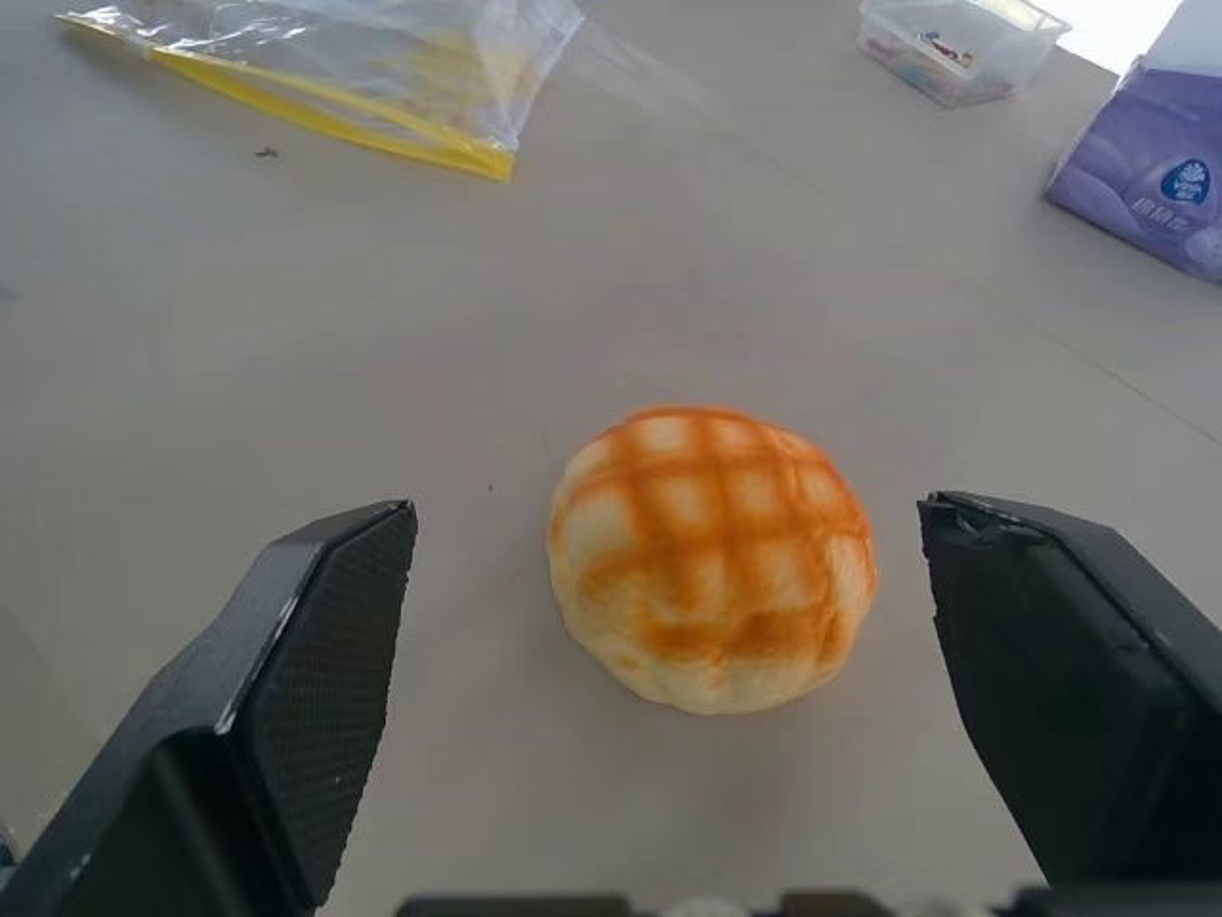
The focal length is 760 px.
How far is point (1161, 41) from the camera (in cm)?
39.3
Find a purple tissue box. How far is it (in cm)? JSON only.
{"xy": [1158, 178], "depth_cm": 38.4}
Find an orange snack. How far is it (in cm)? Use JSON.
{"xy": [713, 558], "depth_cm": 17.1}
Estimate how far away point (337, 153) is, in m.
0.316
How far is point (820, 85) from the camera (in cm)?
47.4
